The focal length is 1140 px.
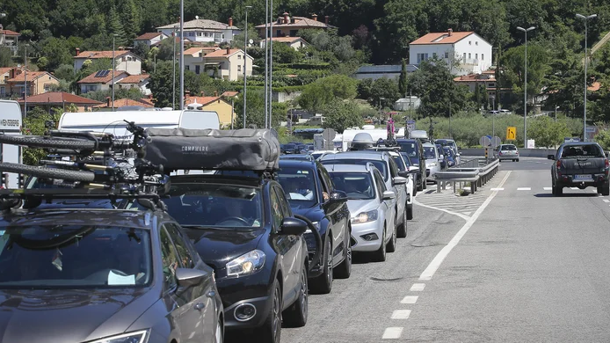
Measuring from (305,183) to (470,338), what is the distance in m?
4.93

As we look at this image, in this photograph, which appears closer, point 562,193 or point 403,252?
point 403,252

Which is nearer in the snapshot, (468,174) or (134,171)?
(134,171)

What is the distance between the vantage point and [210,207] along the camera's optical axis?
1103cm

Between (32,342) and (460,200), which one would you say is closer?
(32,342)

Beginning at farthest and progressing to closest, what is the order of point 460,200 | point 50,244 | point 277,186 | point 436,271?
point 460,200
point 436,271
point 277,186
point 50,244

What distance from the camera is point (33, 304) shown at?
6.65 metres

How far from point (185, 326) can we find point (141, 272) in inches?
18.5

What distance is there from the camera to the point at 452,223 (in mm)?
25390

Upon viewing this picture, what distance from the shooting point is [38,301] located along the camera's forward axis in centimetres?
672

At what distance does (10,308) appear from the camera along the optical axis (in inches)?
259

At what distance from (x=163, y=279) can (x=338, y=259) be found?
7.69m

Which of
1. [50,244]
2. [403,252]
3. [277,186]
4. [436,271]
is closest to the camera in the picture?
[50,244]

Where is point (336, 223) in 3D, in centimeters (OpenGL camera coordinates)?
(39, -66, -1439)

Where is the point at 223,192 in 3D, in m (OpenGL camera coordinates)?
(-0.80, -0.20, -11.17)

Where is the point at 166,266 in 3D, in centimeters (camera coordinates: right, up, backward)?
(-91, -62, -749)

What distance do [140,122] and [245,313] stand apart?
42.3 feet

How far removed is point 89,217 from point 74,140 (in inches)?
45.1

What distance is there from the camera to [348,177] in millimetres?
19148

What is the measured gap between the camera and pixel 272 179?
1191 cm

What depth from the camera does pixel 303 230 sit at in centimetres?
1057

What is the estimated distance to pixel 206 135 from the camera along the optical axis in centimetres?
1281

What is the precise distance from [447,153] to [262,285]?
5102 centimetres
